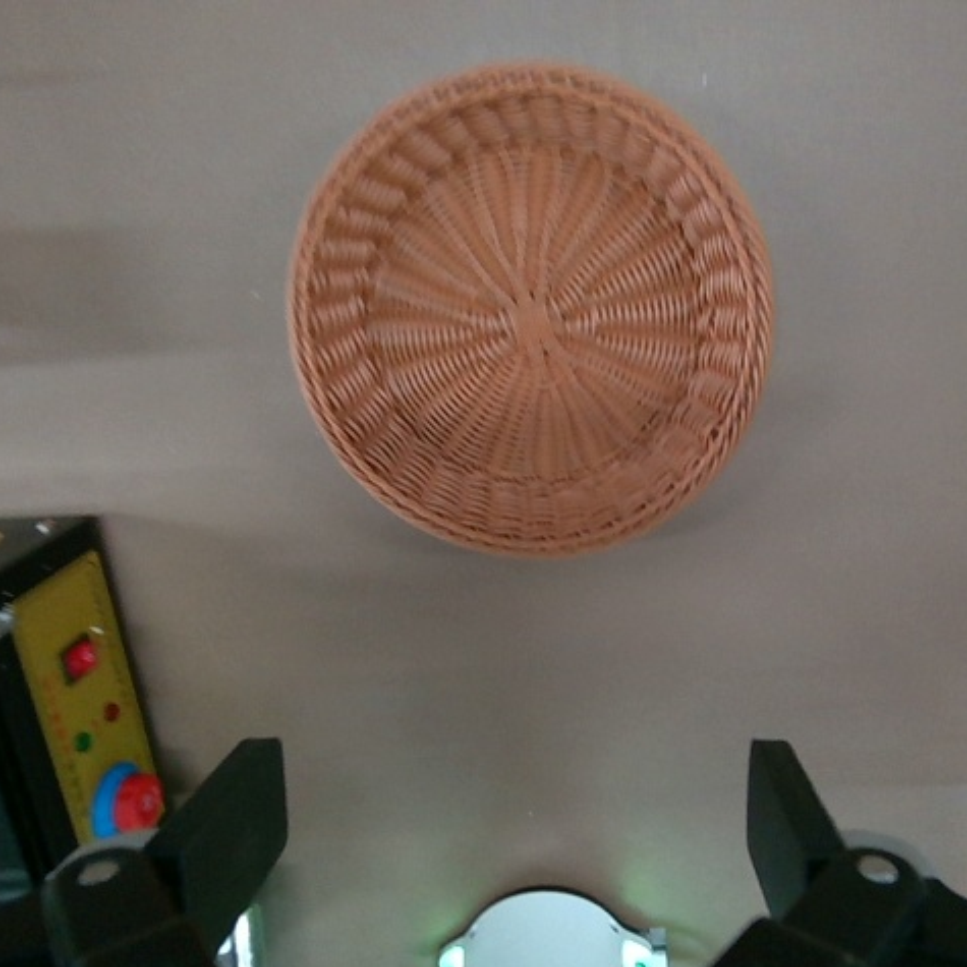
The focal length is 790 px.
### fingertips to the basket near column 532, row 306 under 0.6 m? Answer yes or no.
Yes.

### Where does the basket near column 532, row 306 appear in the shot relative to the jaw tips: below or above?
Above.

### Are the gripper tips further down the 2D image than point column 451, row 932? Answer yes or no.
No.

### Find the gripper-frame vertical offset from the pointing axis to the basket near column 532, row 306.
Up by 0.118 m.

